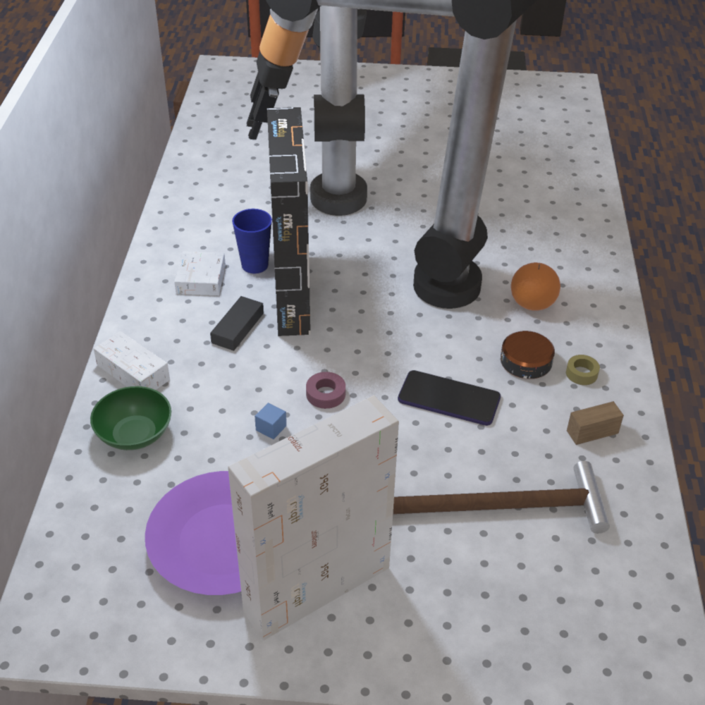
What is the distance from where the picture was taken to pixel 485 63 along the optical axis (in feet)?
4.843

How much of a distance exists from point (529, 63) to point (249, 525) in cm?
331.1

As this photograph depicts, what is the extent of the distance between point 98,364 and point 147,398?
134 mm

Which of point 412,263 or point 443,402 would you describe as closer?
point 443,402

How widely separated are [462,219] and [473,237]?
6.3 centimetres

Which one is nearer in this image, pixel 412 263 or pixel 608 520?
pixel 608 520

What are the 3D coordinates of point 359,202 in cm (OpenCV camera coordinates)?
(1.3, -28.5, 197.0)

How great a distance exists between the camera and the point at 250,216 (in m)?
1.826

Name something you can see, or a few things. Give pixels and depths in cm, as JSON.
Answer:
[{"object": "can", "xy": [527, 354], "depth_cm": 165.7}]

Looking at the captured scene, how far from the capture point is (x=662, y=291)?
121.95 inches

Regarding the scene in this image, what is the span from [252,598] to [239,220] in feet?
2.500

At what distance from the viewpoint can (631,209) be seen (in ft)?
11.143

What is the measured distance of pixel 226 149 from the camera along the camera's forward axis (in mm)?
2136

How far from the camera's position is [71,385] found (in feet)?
6.255

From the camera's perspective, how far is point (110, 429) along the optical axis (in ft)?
5.140

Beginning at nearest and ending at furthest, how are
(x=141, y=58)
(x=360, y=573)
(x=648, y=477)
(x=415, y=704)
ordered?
1. (x=415, y=704)
2. (x=360, y=573)
3. (x=648, y=477)
4. (x=141, y=58)

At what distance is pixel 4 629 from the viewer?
132.8 centimetres

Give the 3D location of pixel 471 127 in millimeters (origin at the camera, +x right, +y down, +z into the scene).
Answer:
(179, -337, 1552)
